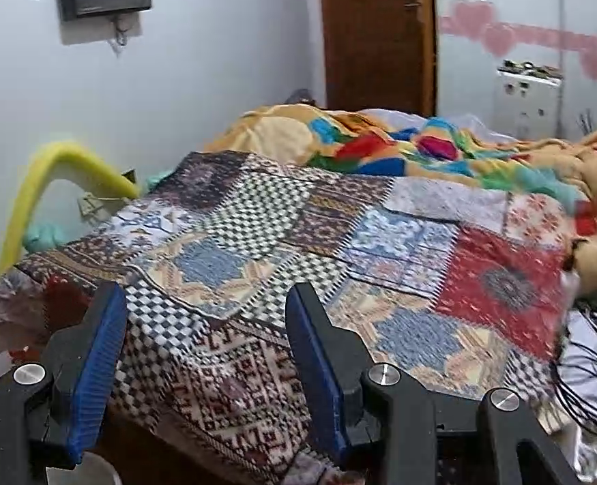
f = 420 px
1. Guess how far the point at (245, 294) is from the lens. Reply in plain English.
The range from the camera to the point at (245, 294) is 0.686 m.
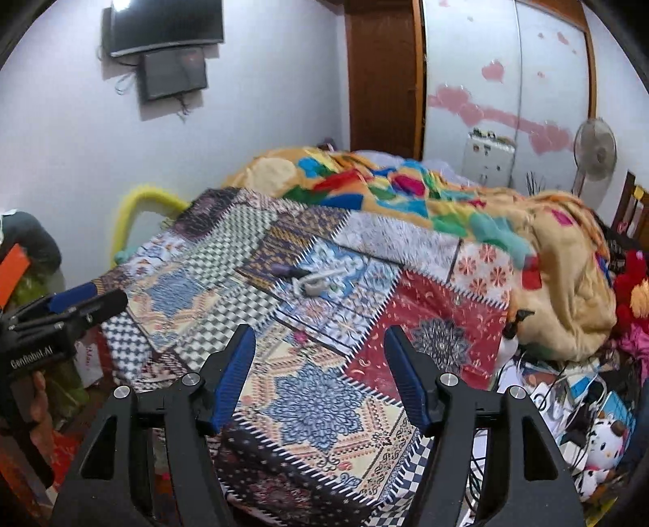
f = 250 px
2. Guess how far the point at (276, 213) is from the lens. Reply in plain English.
The range from the camera to the point at (276, 213) is 0.642 m.
